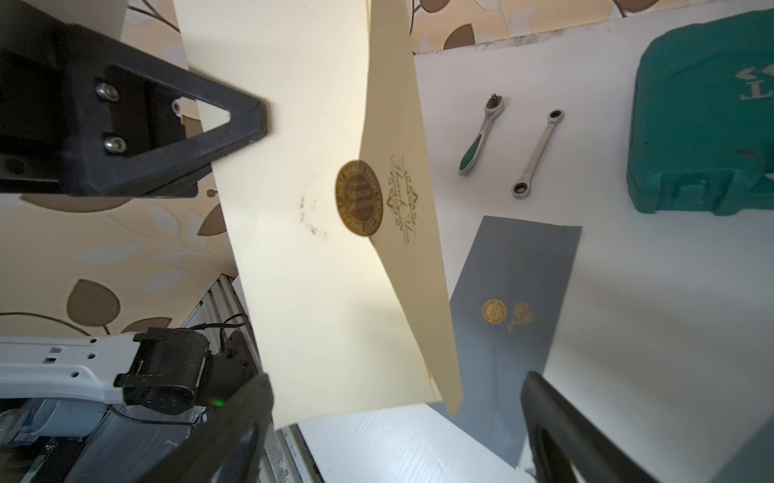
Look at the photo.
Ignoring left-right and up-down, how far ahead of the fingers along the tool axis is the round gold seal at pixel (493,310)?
roughly 16.6 cm

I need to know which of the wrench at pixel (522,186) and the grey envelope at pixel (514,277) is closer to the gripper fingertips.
the grey envelope

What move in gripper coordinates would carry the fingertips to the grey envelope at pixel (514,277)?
13.1 cm right, 8.2 cm down and 18.6 cm forward

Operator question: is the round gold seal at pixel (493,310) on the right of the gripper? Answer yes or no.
yes

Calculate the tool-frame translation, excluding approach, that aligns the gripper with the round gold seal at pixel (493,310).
10.6 cm right and 10.9 cm down

